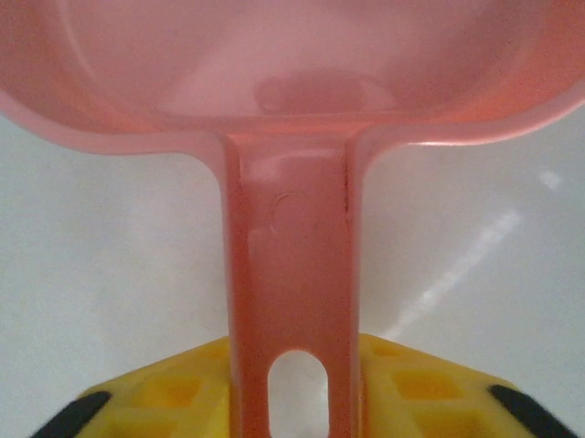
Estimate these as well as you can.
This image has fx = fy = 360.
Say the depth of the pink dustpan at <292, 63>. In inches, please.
Approximately 3.9 in.
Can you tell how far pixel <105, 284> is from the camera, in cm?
About 11.3 cm from the camera.
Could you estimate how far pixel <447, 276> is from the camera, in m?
About 0.106 m from the camera.
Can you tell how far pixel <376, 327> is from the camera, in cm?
The depth is 11.1 cm.
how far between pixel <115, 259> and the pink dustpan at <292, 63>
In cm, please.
Somewhere around 7.9 cm.
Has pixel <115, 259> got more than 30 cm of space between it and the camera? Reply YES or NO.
NO
